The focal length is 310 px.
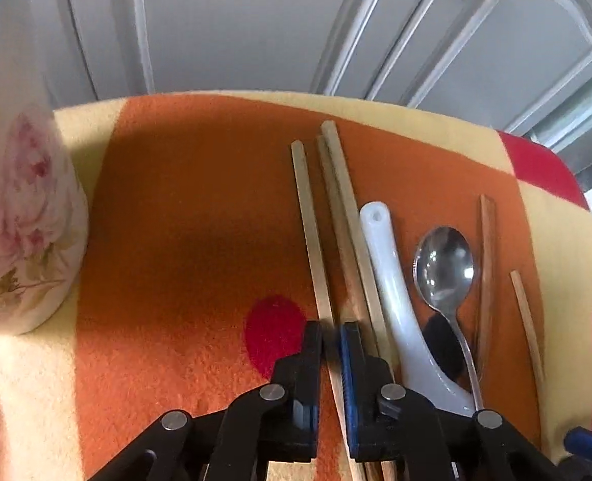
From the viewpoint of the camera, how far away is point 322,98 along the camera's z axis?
0.567 ft

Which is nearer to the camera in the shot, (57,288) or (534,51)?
(57,288)

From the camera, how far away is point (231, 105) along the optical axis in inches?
6.25

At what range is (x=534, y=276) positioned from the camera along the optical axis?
0.528ft

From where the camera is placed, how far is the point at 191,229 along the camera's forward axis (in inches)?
5.18

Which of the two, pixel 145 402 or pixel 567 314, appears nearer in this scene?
pixel 145 402

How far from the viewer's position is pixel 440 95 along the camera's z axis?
1.586ft

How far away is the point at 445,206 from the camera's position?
16.2 cm

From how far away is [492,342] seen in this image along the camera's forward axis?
139mm

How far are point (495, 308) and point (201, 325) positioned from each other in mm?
151

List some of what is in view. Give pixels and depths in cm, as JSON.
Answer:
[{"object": "white spoon", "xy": [391, 292], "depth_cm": 13.0}, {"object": "metal spoon", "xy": [445, 267], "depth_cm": 13.3}]

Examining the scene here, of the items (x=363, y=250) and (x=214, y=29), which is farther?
(x=214, y=29)

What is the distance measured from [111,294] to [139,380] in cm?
3.7

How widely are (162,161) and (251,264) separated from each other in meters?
0.07

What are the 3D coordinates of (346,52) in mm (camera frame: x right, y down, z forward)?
(66, -273, 394)

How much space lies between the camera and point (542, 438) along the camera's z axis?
0.12 meters

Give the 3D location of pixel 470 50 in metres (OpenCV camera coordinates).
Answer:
(0.263, -0.306, 0.374)

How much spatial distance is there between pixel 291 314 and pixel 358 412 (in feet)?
0.19
